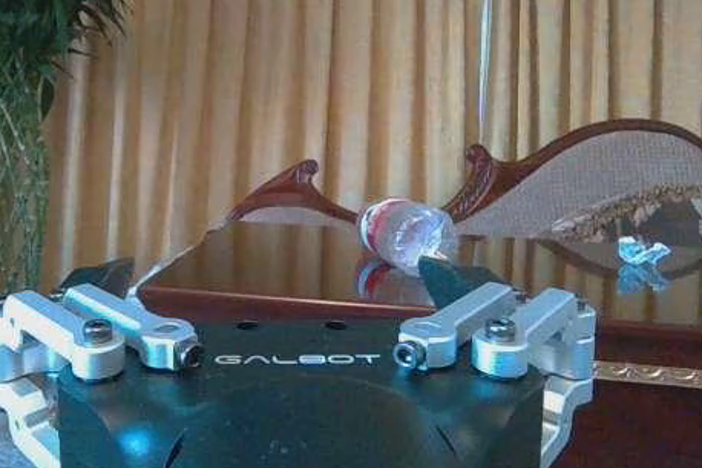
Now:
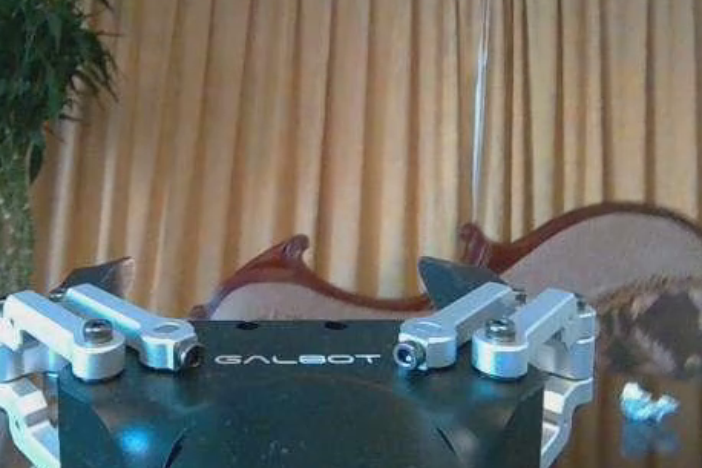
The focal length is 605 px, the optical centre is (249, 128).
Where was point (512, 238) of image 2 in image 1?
[518, 157]
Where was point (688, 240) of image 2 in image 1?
[692, 153]
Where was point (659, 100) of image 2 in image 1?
[667, 22]
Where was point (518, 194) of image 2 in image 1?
[524, 119]
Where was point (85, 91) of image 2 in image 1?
[92, 26]
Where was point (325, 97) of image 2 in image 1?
[331, 28]
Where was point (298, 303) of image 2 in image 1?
[308, 224]
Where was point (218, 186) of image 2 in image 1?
[227, 119]
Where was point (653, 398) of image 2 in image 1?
[649, 246]
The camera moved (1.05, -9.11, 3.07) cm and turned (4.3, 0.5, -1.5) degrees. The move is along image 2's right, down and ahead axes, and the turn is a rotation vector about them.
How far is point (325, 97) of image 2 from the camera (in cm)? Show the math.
Match in image 1: (331, 28)
Lens distortion: small
Corrected for the turn = (331, 28) rotated by (-4.3, -0.5, 1.5) degrees = (327, 76)
Parallax in y = 76 - 97 = -21 px
Pixels from centre = 76 - 128 = -52 px
Depth = (focal length × move down - pixels from centre × move ahead) / parallax = (605 × (-9.11) - (-52) × 3.07) / (-21) = (-5511.55 - (-159.64)) / (-21) = -5351.91 / (-21) = 254.9 cm
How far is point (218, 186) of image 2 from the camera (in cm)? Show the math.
Match in image 1: (227, 119)
Lens distortion: small
Corrected for the turn = (227, 119) rotated by (-4.3, -0.5, 1.5) degrees = (221, 164)
Parallax in y = 164 - 186 = -22 px
Pixels from centre = 164 - 128 = 36 px
Depth = (focal length × move down - pixels from centre × move ahead) / parallax = (605 × (-9.11) - 36 × 3.07) / (-22) = (-5511.55 - 110.52) / (-22) = -5622.07 / (-22) = 255.5 cm
